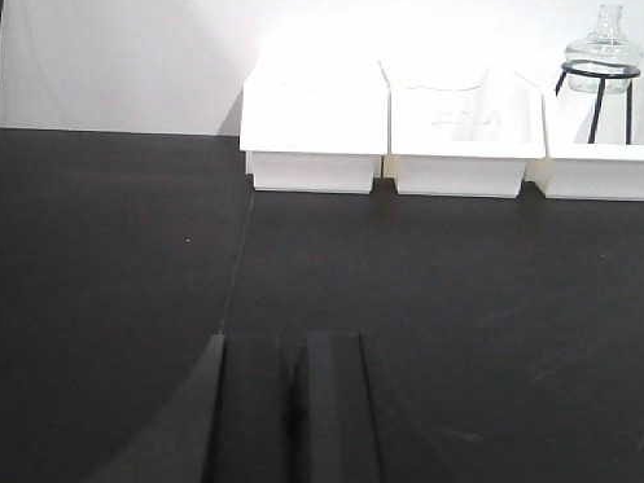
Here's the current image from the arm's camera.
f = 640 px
Find the depth of the surface at (353, 393). In cm, please. Leave out the unit. 9.5
Find the depth of the surface at (3, 156). In cm, please. Leave out the unit. 76.5
Find the depth of the surface at (390, 304). In cm, please. Leave out the unit. 49.5
Find the depth of the surface at (367, 71). In cm, please. Leave out the unit. 80.2
Find the depth of the surface at (465, 4). In cm, please. Leave out the unit. 80.8
